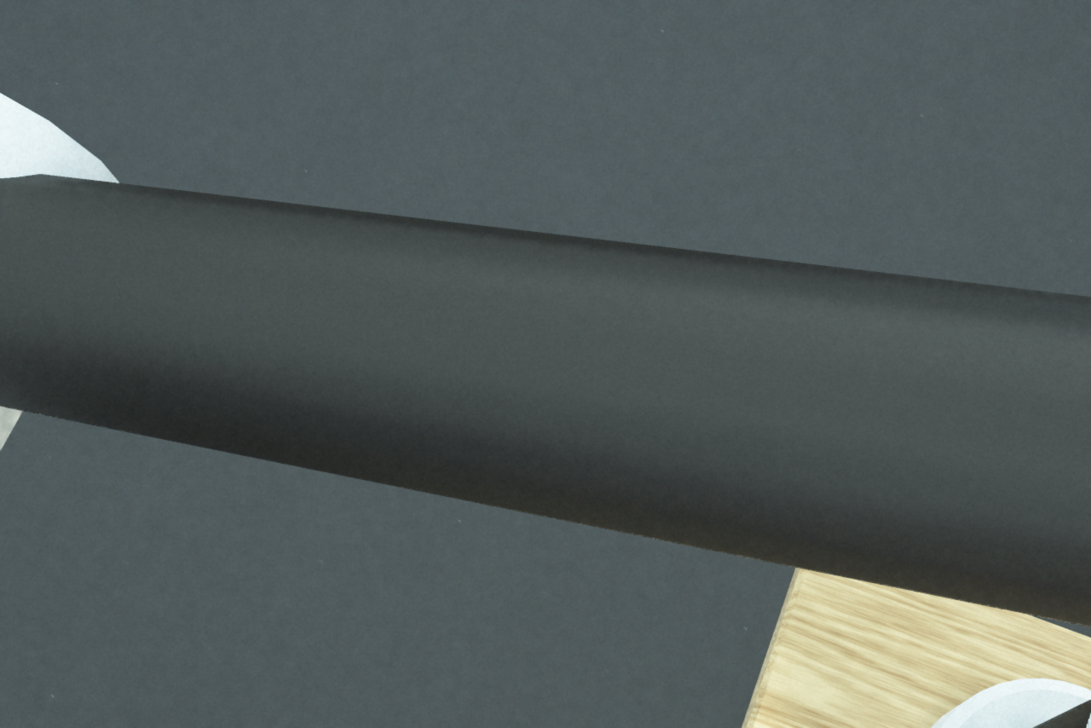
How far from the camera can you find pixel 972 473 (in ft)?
0.683

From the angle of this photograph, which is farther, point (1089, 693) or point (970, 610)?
point (970, 610)

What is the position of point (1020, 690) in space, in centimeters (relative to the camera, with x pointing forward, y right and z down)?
(49.1, 14.3, 9.8)

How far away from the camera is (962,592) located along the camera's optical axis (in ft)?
0.721

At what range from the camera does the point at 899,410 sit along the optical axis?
21.2 centimetres

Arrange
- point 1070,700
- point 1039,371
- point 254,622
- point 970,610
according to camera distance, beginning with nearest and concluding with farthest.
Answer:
point 1039,371, point 1070,700, point 970,610, point 254,622

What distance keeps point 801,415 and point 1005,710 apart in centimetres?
30.5

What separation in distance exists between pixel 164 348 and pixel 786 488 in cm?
10.6

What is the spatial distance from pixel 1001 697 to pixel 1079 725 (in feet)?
0.314

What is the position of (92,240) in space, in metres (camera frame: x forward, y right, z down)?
(0.276, -0.077, -0.021)

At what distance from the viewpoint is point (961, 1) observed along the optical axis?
132.6cm

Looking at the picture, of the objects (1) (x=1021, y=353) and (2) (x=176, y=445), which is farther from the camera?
(2) (x=176, y=445)

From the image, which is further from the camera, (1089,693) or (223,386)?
(1089,693)

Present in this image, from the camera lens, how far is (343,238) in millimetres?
261

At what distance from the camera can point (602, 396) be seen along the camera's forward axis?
0.758ft

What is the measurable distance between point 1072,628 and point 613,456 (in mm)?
1002

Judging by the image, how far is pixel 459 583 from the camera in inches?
45.82

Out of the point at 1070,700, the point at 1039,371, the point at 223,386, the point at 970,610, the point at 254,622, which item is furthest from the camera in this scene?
the point at 254,622

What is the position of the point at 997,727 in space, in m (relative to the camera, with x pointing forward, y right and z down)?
(0.487, 0.135, 0.108)

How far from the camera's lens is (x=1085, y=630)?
1150mm

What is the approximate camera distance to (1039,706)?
1.603 ft

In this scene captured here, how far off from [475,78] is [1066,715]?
0.961 m

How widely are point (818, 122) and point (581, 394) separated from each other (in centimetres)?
109.4
